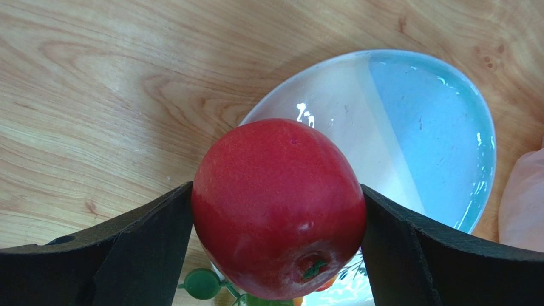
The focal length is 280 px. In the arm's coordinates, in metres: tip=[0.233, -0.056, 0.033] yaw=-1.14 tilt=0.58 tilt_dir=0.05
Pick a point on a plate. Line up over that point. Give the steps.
Plate: at (434, 127)
Going straight down, the gripper lands at: (274, 190)
Offset right in the image: about 0.112 m
Offset up in the image: about 0.026 m
Image right, in the arm's axes = (cos(yaw), sin(yaw)) = (cos(-1.14), sin(-1.14)) = (0.418, -0.909)
Image up, in the arm's axes = (-sin(yaw), cos(yaw)) = (0.909, 0.418)
Move = offset right * image right + offset up * image up = 0.112 * (0.418, -0.909) + 0.026 * (0.909, 0.418) = (0.070, -0.091) m
Target = tip + move = (0.233, -0.056) + (0.070, -0.091) = (0.303, -0.147) m
Length of the move = sqrt(0.070^2 + (-0.091)^2) = 0.115 m
Lined up already (within 0.02 m)? 0.115 >= 0.02, so no
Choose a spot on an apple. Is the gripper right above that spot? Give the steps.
Apple: at (279, 207)
Going straight down, the gripper lands at: (274, 190)
Offset right in the image: about -0.010 m
Offset up in the image: about 0.019 m, after correcting for the viewing angle (in raw pixels, the point is below the landing spot)
Image right, in the arm's axes = (cos(yaw), sin(yaw)) = (cos(-1.14), sin(-1.14)) = (0.418, -0.909)
Image up, in the arm's axes = (-sin(yaw), cos(yaw)) = (0.909, 0.418)
Move = offset right * image right + offset up * image up = -0.010 * (0.418, -0.909) + 0.019 * (0.909, 0.418) = (0.013, 0.017) m
Target = tip + move = (0.233, -0.056) + (0.013, 0.017) = (0.246, -0.039) m
Length of the move = sqrt(0.013^2 + 0.017^2) = 0.021 m
Lined up (within 0.02 m)? 0.021 >= 0.02, so no
